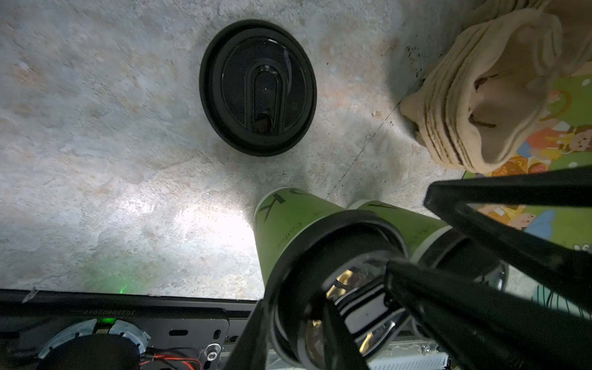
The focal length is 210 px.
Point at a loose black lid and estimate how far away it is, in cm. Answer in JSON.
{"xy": [257, 88], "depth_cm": 14.4}
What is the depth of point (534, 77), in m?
0.18
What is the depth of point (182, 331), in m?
0.19
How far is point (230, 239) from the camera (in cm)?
19.6
